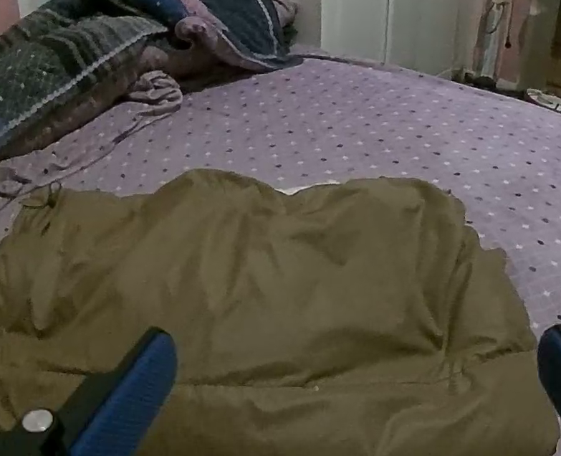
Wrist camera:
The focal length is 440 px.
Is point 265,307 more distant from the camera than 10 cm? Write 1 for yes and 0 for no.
1

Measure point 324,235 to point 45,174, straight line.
The distance is about 57.2 cm.

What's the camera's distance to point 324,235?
About 34.1 cm.

